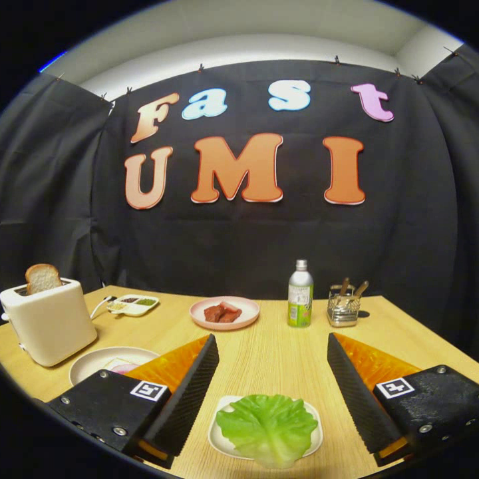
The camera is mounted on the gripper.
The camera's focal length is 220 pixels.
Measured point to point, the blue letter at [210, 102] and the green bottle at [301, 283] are 96.1 centimeters apart.
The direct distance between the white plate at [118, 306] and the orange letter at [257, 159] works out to 76.2 centimeters.
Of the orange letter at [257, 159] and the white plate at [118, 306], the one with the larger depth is the orange letter.
